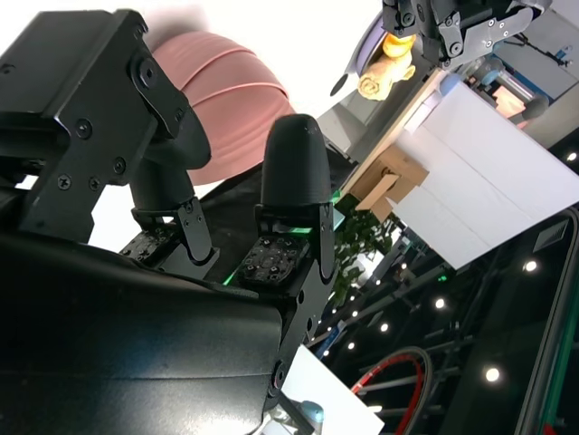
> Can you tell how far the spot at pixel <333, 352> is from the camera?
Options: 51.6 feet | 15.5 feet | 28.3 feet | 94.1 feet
15.5 feet
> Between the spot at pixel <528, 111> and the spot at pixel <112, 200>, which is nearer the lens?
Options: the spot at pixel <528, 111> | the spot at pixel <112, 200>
the spot at pixel <112, 200>
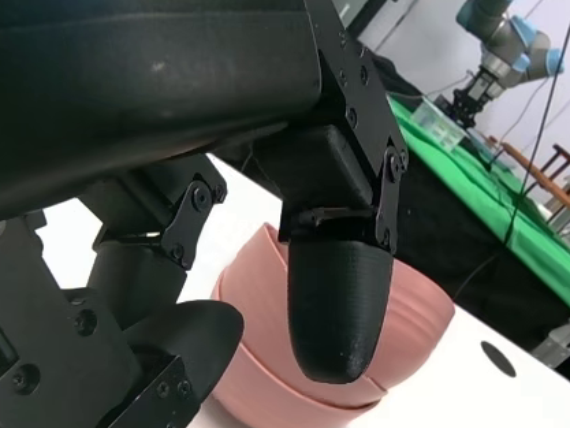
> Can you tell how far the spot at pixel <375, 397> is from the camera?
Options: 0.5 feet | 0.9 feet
0.9 feet
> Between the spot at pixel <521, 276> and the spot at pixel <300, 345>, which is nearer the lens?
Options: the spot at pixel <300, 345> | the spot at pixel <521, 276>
the spot at pixel <300, 345>
